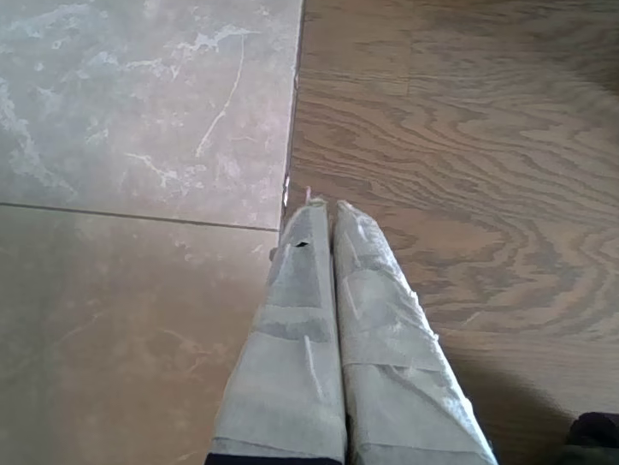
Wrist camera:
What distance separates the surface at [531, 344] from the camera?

24.2 inches.

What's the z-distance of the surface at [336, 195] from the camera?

24.2 inches.

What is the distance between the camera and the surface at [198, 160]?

24.4 inches.

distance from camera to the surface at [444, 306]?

24.2 inches.

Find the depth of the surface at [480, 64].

25.6 inches.

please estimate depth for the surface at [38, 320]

22.8 inches.

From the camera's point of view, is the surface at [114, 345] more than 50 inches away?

No.

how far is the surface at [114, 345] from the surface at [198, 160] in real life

8.8 inches.

